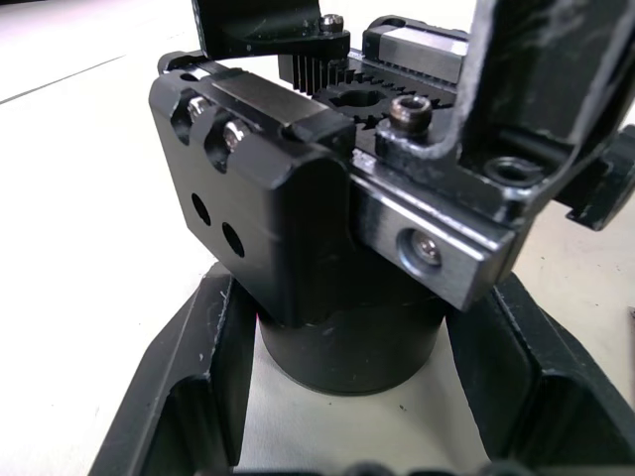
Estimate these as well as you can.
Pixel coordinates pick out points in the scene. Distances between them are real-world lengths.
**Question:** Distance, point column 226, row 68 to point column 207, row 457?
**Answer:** 62 mm.

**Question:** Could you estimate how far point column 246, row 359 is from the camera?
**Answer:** 74 mm.

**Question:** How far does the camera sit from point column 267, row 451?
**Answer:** 81 mm.

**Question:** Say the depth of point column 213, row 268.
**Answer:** 74 mm.

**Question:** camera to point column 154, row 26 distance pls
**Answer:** 292 mm.

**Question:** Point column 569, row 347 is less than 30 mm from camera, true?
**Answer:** No.

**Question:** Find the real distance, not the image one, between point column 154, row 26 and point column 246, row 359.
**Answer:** 305 mm.

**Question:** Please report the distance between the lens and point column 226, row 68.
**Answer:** 61 mm.

